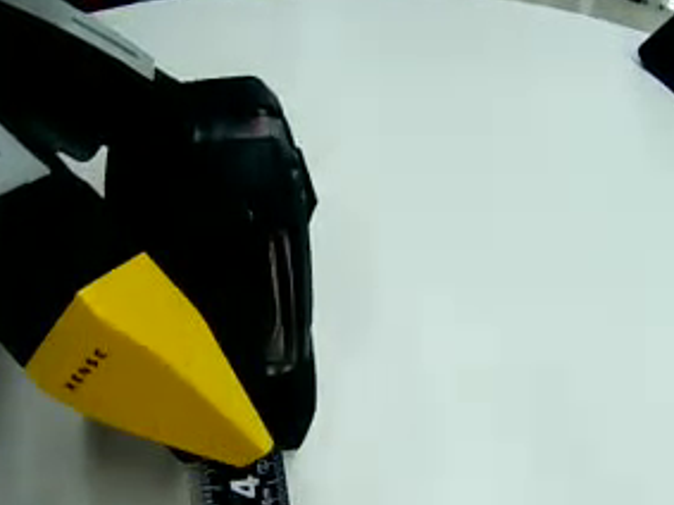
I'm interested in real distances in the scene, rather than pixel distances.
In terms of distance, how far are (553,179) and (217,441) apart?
222 millimetres

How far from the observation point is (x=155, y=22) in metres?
0.365

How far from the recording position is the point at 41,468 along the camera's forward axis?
0.410 ft

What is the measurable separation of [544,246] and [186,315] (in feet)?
0.562

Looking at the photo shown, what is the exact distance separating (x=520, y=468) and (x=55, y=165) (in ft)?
0.497

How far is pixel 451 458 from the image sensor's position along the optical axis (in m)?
0.143

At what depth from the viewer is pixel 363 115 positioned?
26.9cm

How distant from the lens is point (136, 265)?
0.288ft

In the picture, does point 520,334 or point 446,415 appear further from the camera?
point 520,334

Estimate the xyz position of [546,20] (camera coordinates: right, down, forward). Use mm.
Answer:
(221, -243, 451)

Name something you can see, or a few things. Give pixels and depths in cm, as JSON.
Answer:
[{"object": "black tape measure", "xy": [239, 220], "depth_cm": 9.6}]

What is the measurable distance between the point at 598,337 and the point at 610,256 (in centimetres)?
5.2

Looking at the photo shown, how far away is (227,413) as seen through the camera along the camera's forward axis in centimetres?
9.2

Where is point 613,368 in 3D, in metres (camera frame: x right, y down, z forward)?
(0.109, 0.039, 0.172)

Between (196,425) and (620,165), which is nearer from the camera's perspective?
(196,425)

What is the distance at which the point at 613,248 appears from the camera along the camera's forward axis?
218 millimetres

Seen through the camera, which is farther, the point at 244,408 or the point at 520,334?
the point at 520,334

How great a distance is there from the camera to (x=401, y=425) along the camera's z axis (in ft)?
0.489
